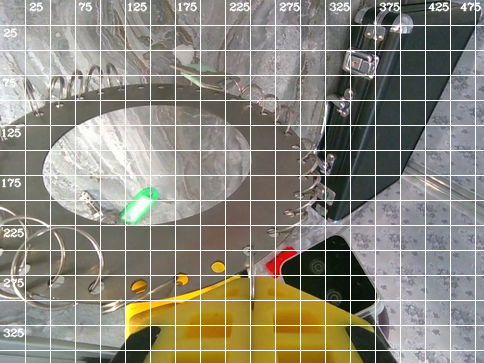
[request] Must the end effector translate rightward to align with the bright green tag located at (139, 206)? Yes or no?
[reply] no
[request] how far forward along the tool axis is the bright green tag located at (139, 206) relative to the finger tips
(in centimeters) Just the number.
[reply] 18.7
